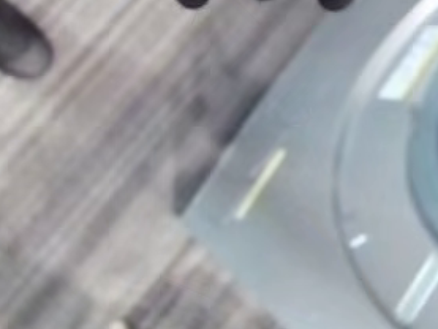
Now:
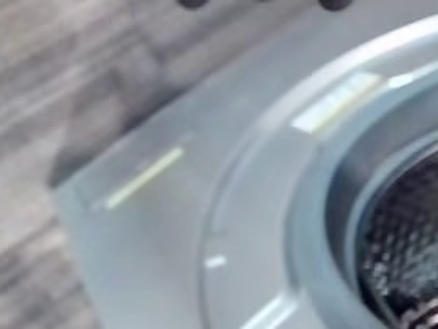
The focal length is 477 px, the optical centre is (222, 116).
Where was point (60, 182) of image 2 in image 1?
[185, 207]
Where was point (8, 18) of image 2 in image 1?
[100, 84]
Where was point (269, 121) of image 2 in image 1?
[357, 99]
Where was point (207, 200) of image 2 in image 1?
[328, 189]
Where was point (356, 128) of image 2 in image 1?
out of view
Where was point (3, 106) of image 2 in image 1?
[119, 159]
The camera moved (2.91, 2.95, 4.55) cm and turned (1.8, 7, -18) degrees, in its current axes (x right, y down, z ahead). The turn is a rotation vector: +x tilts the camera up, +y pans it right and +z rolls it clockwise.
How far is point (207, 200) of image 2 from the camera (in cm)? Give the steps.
In image 1: (328, 189)
Lens distortion: small
Corrected for the turn = (328, 189) rotated by (-1.8, -7, 18) degrees = (240, 223)
Disparity in x = 240 - 207 = 33 px
Pixels from centre = 240 - 222 = 18 px
Depth = (focal length × move right - pixels from centre × move ahead) / disparity = (477 × 2.91 - 18 × 4.55) / 33 = (1388.07 - 81.9) / 33 = 1306.17 / 33 = 39.6 cm
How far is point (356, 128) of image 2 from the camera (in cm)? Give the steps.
In image 1: out of view, so can't triangulate
Depth by eye ≈ 39.9 cm
